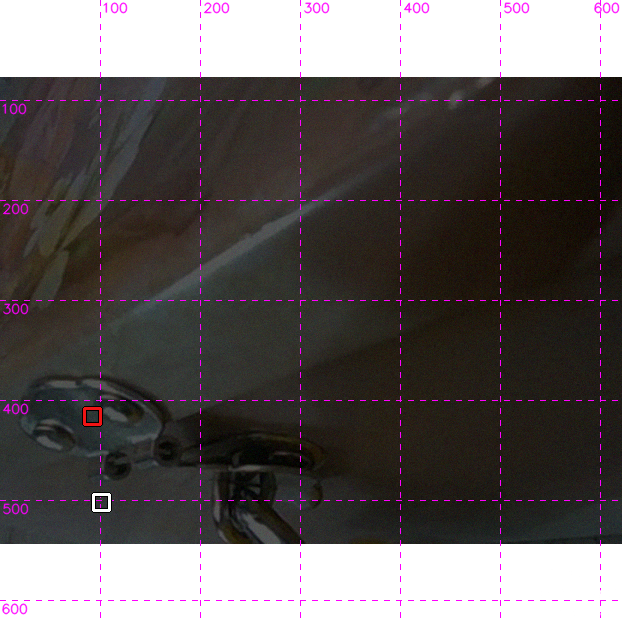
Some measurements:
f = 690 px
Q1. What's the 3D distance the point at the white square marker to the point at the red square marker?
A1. about 0.059m

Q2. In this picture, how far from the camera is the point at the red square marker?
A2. about 0.070m

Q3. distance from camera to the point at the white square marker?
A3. about 0.122m

